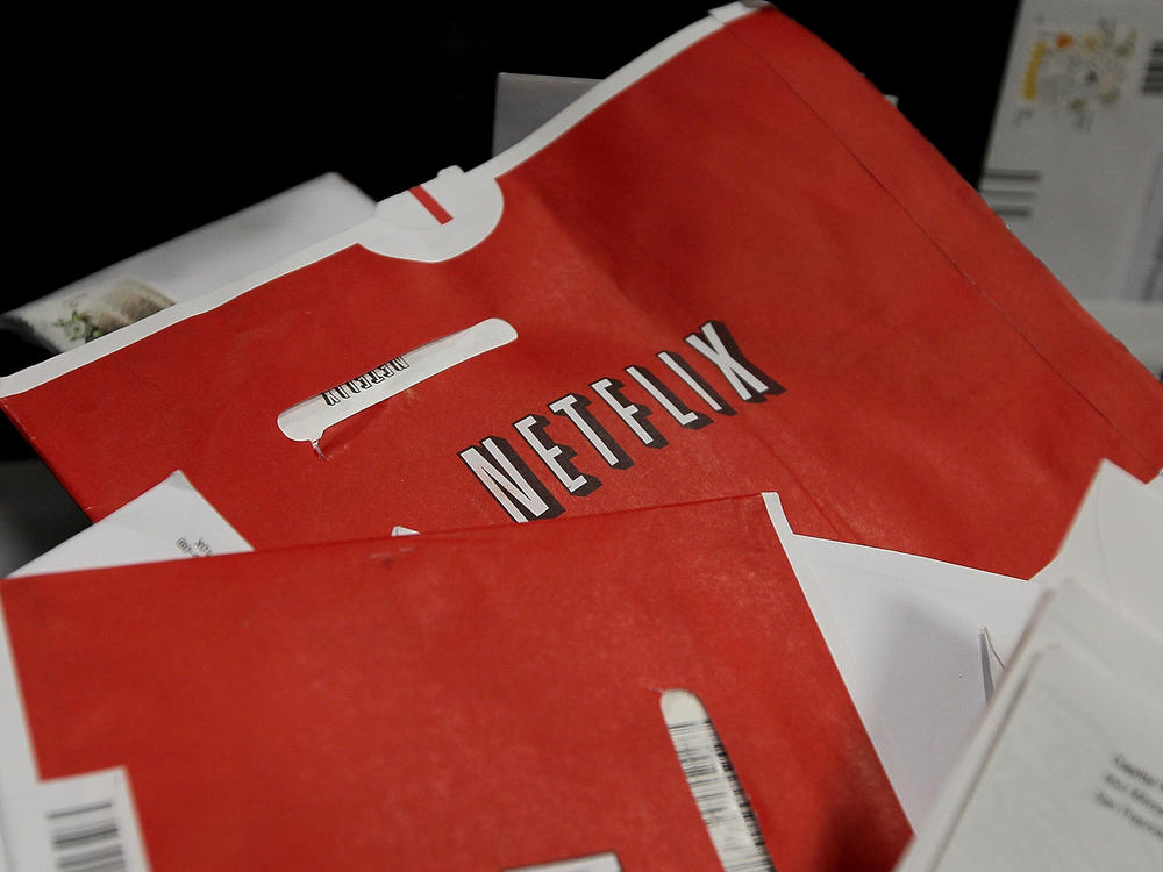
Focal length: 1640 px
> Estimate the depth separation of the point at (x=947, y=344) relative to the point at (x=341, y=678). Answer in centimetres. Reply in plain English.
9.6 cm more distance.
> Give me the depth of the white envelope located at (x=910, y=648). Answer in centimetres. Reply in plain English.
That's 32.4 cm.
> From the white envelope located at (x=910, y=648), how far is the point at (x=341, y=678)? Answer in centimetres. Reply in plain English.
Around 11.3 cm.
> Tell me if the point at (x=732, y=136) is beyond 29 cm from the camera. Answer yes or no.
Yes.
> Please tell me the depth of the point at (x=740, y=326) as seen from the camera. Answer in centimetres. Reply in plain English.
Roughly 38.9 cm from the viewpoint.
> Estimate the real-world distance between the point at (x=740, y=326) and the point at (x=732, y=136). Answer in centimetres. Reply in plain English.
Roughly 5.4 cm in a straight line.
